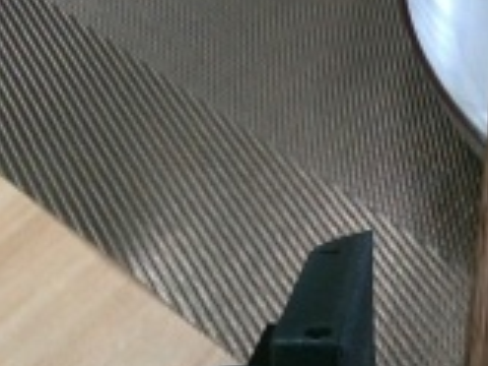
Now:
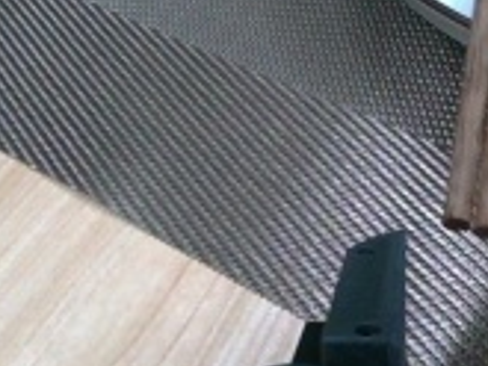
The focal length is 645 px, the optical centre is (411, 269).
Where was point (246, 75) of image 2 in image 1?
[289, 166]
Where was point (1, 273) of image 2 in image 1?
[12, 326]
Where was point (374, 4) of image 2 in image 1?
[418, 120]
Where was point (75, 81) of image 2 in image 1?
[113, 137]
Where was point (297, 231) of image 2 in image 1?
hidden
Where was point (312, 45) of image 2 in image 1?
[355, 149]
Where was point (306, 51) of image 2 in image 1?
[349, 154]
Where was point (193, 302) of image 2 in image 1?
out of view
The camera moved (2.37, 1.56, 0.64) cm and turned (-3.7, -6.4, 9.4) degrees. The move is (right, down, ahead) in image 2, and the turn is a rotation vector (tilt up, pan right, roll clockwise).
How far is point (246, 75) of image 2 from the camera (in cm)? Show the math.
Same point in image 1: (289, 166)
Lens distortion: small
Without the rotation = (289, 166) rotated by (3.7, 6.4, -9.4) degrees = (343, 140)
Parallax in x = 343 - 246 = 97 px
Pixels from centre = 343 - 411 = -68 px
Depth = (focal length * move right - pixels from centre * move ahead) / parallax = (645 * 2.37 - (-68) * 0.64) / 97 = (1528.65 - (-43.52)) / 97 = 1572.17 / 97 = 16.2 cm
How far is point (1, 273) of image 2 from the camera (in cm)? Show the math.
Same point in image 1: (12, 326)
Lens distortion: small
Without the rotation = (12, 326) rotated by (3.7, 6.4, -9.4) degrees = (118, 337)
Parallax in x = 118 - 1 = 117 px
Pixels from centre = 118 - 411 = -293 px
Depth = (focal length * move right - pixels from centre * move ahead) / parallax = (645 * 2.37 - (-293) * 0.64) / 117 = (1528.65 - (-187.52)) / 117 = 1716.17 / 117 = 14.7 cm
